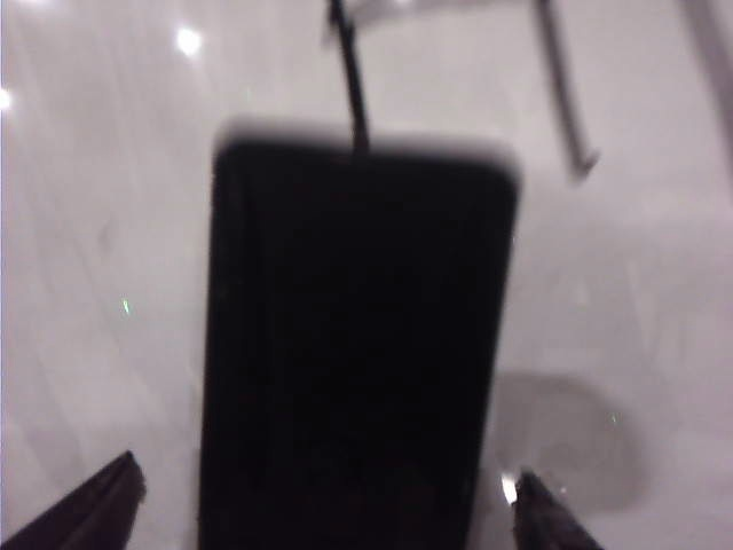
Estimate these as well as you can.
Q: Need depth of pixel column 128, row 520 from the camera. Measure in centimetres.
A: 9.1
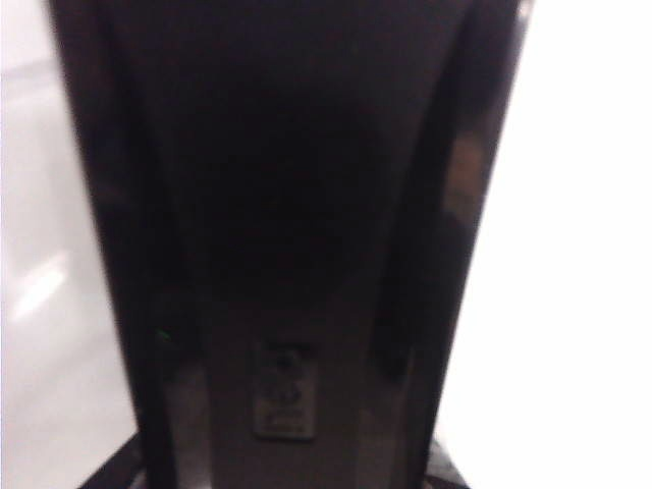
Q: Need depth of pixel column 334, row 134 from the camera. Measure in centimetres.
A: 6.3
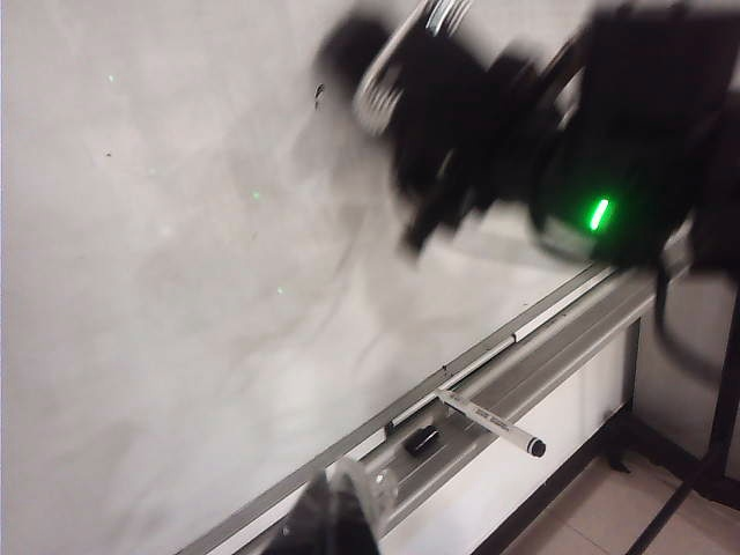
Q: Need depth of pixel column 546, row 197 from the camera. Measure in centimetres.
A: 27.5
